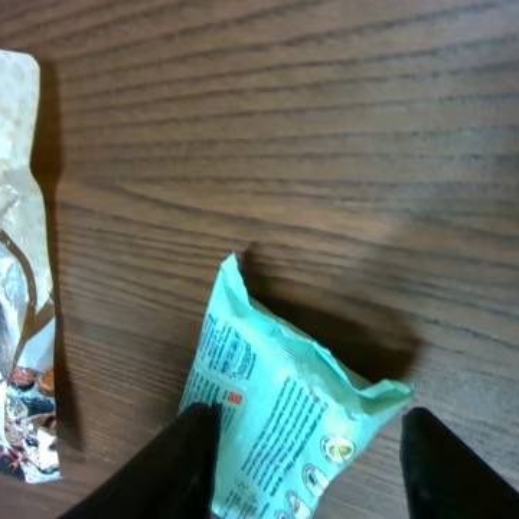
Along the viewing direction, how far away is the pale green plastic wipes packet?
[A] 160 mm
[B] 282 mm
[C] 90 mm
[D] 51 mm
A
